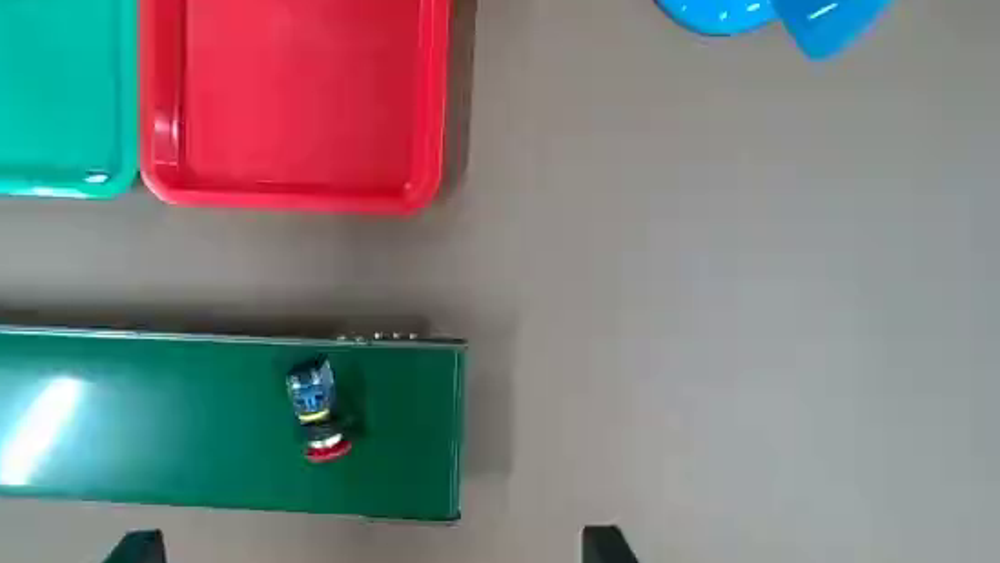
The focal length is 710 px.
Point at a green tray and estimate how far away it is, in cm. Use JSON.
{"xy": [6, 412], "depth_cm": 60.5}
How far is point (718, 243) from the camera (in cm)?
63.5
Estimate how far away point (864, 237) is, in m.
0.629
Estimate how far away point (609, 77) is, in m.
0.618
